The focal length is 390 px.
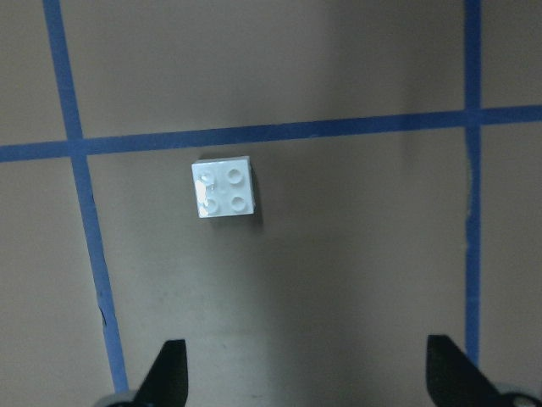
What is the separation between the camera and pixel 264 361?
267mm

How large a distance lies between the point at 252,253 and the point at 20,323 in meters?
0.164

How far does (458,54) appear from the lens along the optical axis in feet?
0.748

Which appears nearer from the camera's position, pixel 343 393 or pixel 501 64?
pixel 501 64

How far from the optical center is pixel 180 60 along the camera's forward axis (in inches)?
8.95

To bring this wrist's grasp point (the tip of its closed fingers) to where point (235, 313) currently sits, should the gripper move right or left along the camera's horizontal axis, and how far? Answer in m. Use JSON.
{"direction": "left", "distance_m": 0.038}

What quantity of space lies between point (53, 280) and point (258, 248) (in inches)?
5.36

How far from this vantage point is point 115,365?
26.9 centimetres

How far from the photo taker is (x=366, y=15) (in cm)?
22.3

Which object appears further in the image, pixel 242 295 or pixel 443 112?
pixel 242 295

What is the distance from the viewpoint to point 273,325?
0.262m

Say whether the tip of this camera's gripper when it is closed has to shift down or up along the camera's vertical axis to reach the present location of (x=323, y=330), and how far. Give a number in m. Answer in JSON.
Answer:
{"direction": "down", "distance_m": 0.027}

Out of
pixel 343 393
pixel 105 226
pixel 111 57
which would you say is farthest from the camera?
pixel 343 393

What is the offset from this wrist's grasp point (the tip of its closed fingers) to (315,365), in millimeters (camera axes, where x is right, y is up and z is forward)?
(16, -53, 108)

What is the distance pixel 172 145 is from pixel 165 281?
0.291ft

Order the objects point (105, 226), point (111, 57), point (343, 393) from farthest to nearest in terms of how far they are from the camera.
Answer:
point (343, 393), point (105, 226), point (111, 57)

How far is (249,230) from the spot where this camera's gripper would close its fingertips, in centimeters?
10.2

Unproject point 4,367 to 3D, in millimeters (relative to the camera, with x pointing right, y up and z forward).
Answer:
(-186, -114, 268)

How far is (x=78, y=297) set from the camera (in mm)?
259

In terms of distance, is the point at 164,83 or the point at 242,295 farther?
the point at 242,295

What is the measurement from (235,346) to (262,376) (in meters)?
0.029

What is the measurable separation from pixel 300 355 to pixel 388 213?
114mm

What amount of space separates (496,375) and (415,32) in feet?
0.762

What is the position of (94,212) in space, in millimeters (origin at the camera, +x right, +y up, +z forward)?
(-114, -6, 248)

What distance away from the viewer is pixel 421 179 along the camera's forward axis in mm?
241

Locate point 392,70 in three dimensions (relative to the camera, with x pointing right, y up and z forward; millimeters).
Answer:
(69, 77, 229)

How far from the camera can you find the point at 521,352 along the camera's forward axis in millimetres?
264
